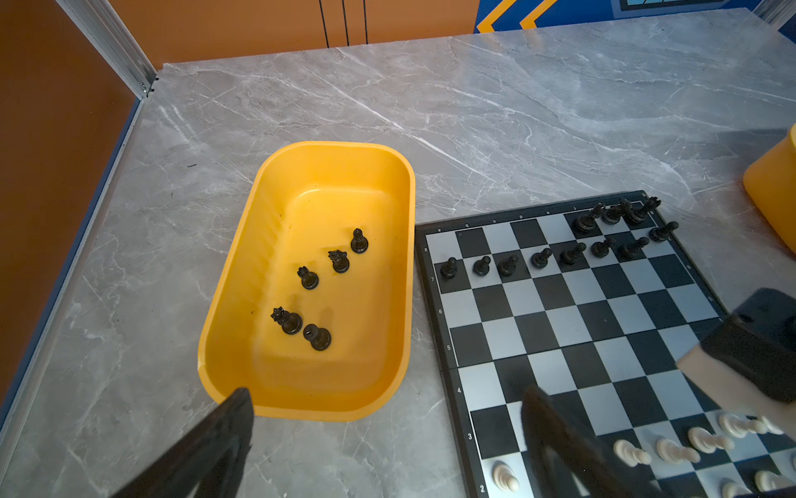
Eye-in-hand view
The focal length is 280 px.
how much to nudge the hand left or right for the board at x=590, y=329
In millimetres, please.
Right: 191 millimetres.

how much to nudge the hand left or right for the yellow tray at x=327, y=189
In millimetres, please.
Left: 72 millimetres.

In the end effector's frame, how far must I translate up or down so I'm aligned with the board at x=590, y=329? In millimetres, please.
Down: 96 millimetres.

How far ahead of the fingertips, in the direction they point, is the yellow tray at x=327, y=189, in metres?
Approximately 0.282 metres.

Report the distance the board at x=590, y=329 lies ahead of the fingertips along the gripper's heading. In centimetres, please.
Approximately 13.6 centimetres.

